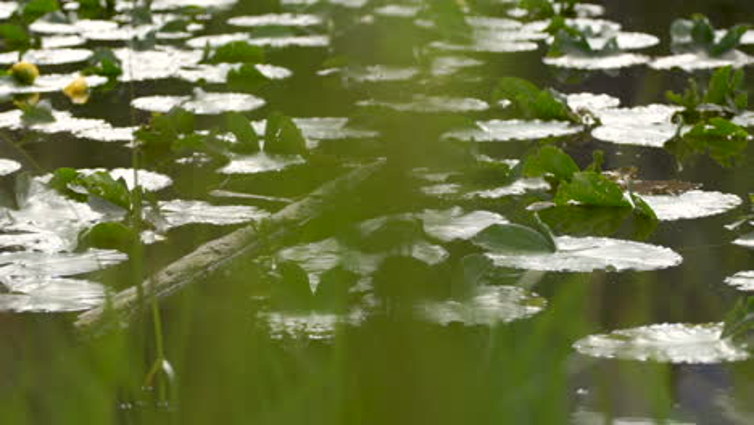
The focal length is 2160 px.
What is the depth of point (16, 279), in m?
3.11
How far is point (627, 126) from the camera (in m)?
4.12
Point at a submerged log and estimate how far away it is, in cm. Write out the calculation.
Pixel: (223, 255)
Edges: (78, 329), (381, 165)
Size in pixels = √((381 − 78)² + (329 − 165)²) = 345 px
Physical size ≈ 48.2 cm
Distance from the camera = focal length × physical size ÷ size in pixels = 2160 × 48.2 ÷ 345 = 301.8 cm
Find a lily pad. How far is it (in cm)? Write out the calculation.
Pixel: (592, 256)
Edges: (487, 255), (679, 255)
Size in pixels = 679 − 487 = 192 px
Physical size ≈ 28.1 cm
Distance from the camera = focal length × physical size ÷ size in pixels = 2160 × 28.1 ÷ 192 = 316.1 cm
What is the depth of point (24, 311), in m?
2.97
